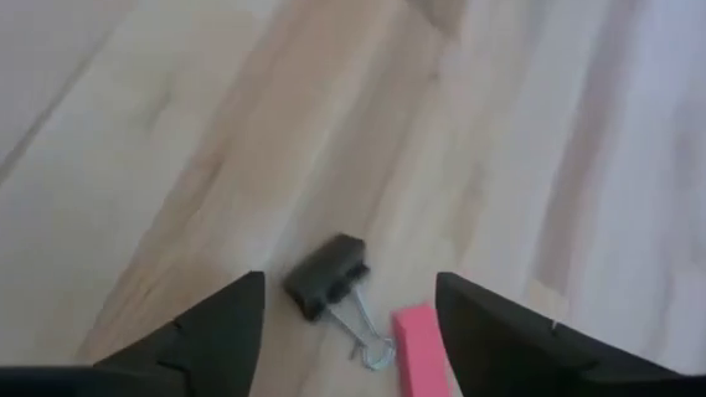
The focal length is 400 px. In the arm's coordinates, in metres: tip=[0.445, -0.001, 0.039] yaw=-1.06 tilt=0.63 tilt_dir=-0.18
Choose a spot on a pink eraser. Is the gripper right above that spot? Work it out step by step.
Pink eraser: at (422, 349)
Going straight down, the gripper lands at: (284, 276)
Offset right in the image: about 0.064 m
Offset up in the image: about -0.033 m
Image right, in the arm's axes = (cos(yaw), sin(yaw)) = (cos(-1.06), sin(-1.06)) = (0.489, -0.872)
Image up, in the arm's axes = (-sin(yaw), cos(yaw)) = (0.872, 0.489)
Move = offset right * image right + offset up * image up = 0.064 * (0.489, -0.872) + (-0.033) * (0.872, 0.489) = (0.003, -0.072) m
New position = tip + move = (0.445, -0.001) + (0.003, -0.072) = (0.448, -0.073) m
Distance to move = sqrt(0.003^2 + (-0.072)^2) = 0.072 m
Lined up (within 0.02 m)? 0.072 >= 0.02, so no
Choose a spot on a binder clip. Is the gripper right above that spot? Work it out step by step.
Binder clip: at (328, 273)
Going straight down, the gripper lands at: (284, 276)
Offset right in the image: about 0.017 m
Offset up in the image: about 0.001 m
Image right, in the arm's axes = (cos(yaw), sin(yaw)) = (cos(-1.06), sin(-1.06)) = (0.489, -0.872)
Image up, in the arm's axes = (-sin(yaw), cos(yaw)) = (0.872, 0.489)
Move = offset right * image right + offset up * image up = 0.017 * (0.489, -0.872) + 0.001 * (0.872, 0.489) = (0.009, -0.014) m
New position = tip + move = (0.445, -0.001) + (0.009, -0.014) = (0.454, -0.015) m
Distance to move = sqrt(0.009^2 + (-0.014)^2) = 0.017 m
Lined up (within 0.02 m)? 0.017 < 0.02, so yes
